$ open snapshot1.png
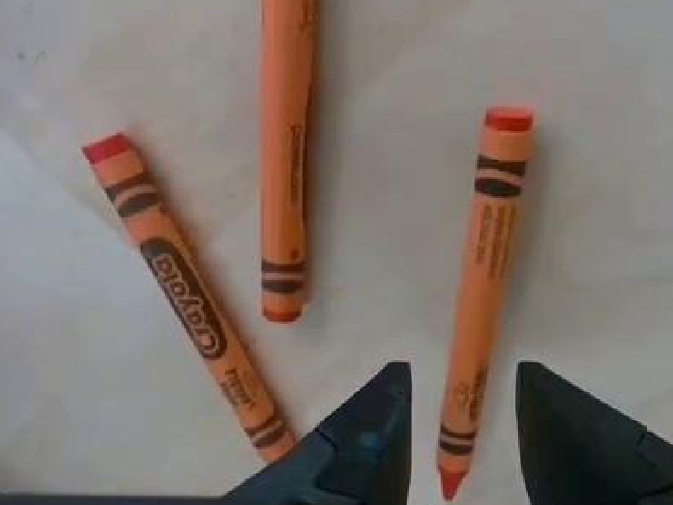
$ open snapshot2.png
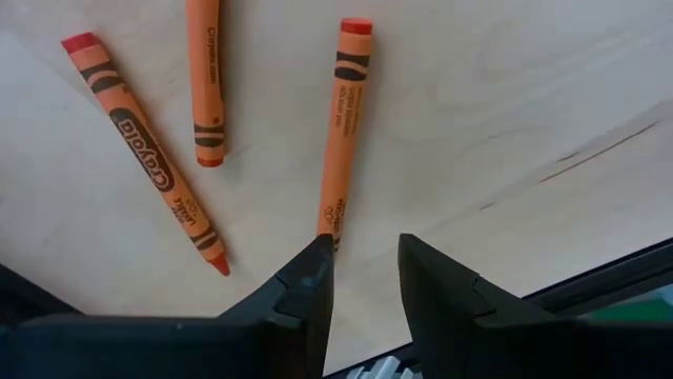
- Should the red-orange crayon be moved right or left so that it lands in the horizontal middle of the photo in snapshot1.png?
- left
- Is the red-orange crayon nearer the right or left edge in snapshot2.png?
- left
